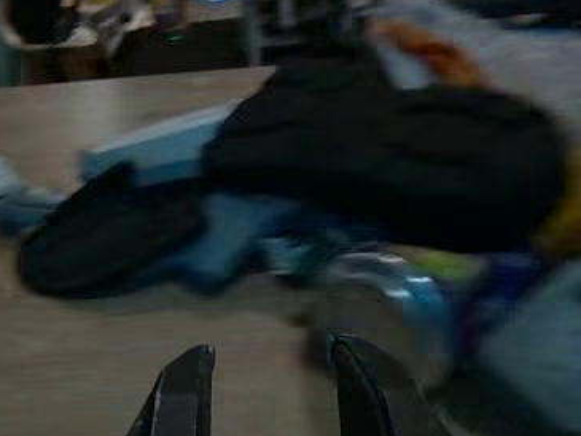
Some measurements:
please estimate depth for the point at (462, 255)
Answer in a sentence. From the lens, the point at (462, 255) is about 28.8 centimeters away.
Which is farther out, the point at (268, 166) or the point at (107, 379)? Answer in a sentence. Of the two, the point at (268, 166) and the point at (107, 379), the farther is the point at (268, 166).
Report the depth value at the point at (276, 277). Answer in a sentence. Seen from the camera, the point at (276, 277) lies at a depth of 34.7 centimeters.
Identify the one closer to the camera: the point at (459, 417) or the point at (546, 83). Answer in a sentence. Of the point at (459, 417) and the point at (546, 83), nearest the camera position is the point at (459, 417).
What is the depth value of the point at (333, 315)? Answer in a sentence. The camera is separated from the point at (333, 315) by 27.2 centimeters.
